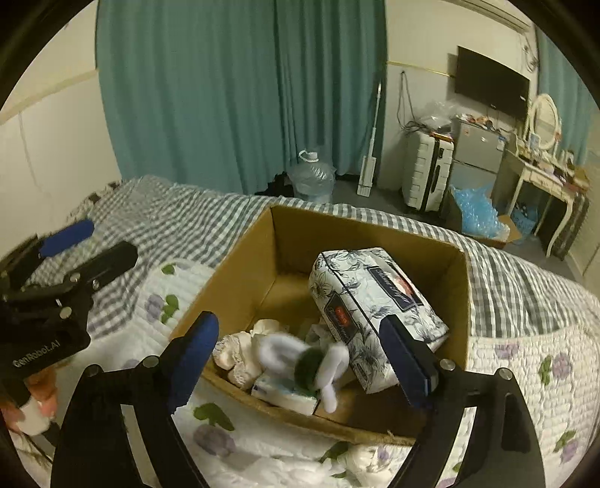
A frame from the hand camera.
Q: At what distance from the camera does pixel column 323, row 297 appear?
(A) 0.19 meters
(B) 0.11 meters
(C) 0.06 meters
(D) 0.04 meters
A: A
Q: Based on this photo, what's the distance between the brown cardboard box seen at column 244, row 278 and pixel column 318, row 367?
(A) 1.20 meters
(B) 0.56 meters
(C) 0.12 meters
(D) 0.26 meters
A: C
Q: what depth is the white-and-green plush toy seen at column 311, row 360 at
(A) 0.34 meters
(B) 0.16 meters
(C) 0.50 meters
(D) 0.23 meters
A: B
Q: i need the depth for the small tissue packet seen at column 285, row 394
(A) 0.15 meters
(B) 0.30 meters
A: A
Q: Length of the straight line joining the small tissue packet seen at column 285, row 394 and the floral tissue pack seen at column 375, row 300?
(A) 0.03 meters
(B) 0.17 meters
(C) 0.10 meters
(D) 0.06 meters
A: C
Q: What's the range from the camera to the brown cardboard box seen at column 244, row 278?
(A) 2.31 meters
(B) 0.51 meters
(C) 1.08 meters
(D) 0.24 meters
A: D
